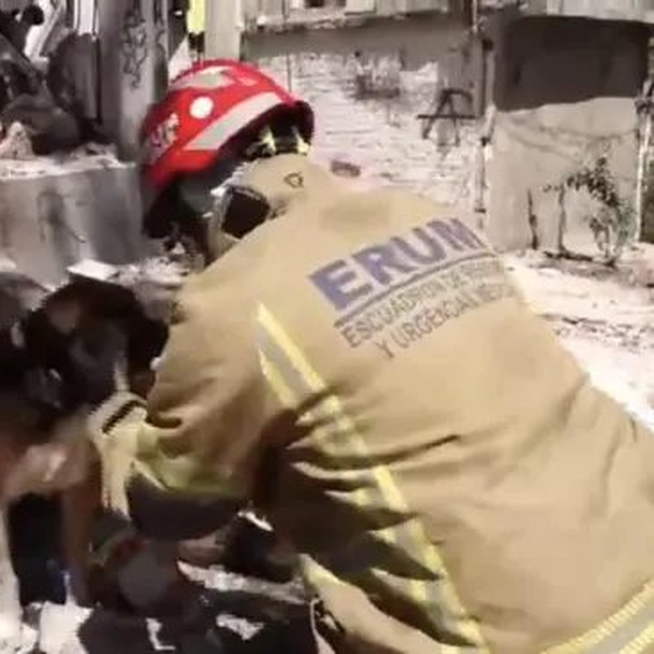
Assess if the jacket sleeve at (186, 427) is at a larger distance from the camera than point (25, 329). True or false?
False.
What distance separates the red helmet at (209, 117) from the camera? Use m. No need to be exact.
4.25 metres.
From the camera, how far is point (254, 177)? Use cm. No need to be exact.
414 centimetres.
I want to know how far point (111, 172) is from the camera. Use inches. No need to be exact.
195 inches.
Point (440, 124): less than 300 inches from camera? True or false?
True.
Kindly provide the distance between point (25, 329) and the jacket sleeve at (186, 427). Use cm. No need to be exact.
109 centimetres.
